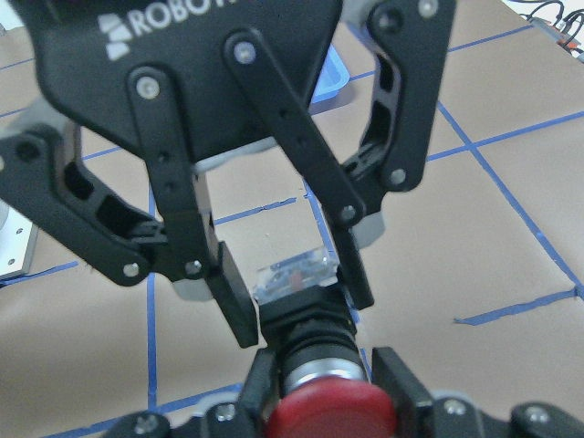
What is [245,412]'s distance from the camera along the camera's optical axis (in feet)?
0.362

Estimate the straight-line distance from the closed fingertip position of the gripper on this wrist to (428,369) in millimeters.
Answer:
312

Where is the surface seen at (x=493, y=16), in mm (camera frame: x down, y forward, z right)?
(-382, 797, 376)

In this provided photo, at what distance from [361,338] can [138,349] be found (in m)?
0.263

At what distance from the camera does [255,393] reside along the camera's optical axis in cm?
12.0

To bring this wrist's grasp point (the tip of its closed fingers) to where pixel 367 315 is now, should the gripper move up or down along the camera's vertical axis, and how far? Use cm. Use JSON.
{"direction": "down", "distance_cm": 5.1}

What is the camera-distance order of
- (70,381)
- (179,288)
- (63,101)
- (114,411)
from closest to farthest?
(63,101) → (179,288) → (114,411) → (70,381)

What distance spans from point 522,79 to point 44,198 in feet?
2.409

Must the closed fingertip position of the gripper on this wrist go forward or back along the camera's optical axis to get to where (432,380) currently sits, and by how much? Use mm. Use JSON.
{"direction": "forward", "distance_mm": 262}

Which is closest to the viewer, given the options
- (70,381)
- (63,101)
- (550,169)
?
(63,101)

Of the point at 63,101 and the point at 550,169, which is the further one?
the point at 550,169

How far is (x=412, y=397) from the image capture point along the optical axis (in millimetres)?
113

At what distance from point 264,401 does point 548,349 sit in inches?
15.99

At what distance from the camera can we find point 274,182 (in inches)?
24.96

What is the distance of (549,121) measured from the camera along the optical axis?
609mm

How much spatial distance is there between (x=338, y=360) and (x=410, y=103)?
84 millimetres

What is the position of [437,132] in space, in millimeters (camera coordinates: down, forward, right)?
(-129, 636, 215)

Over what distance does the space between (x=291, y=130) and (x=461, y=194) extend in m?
0.489

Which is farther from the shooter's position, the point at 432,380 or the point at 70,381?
the point at 70,381

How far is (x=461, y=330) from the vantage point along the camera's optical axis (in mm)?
447

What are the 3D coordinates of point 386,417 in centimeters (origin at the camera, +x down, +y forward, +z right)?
(5.2, 11.0, 2.4)

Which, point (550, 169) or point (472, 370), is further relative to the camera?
point (550, 169)

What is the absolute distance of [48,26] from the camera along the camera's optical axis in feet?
0.340

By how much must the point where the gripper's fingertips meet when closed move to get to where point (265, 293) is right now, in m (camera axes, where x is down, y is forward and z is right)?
(-0.027, 0.015, -0.023)

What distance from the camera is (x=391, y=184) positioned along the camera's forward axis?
0.141 metres

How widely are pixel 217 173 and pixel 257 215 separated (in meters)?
0.119

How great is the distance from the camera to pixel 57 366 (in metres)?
0.510
